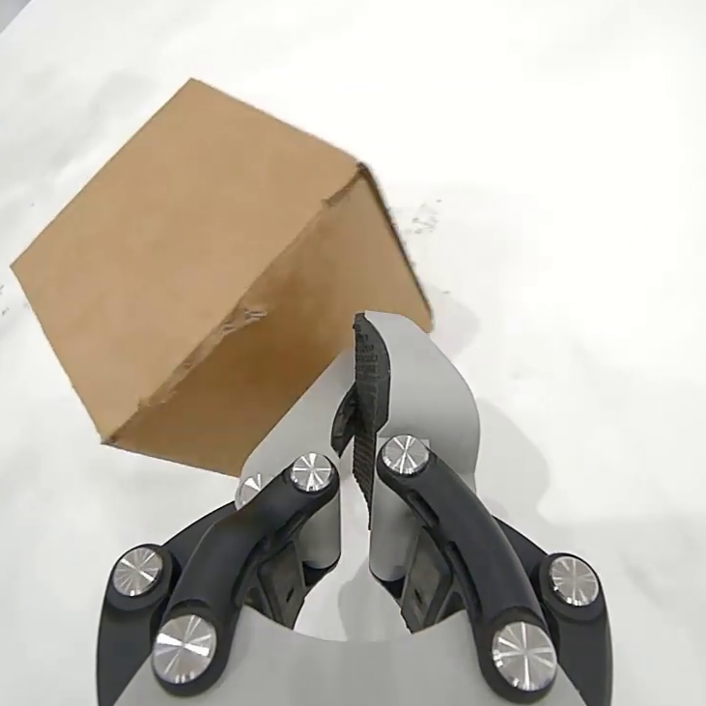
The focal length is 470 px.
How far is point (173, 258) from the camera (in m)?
0.115
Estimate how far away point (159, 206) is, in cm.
12.4
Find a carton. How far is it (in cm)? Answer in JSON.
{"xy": [186, 264], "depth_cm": 11.2}
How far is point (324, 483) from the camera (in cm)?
8.2
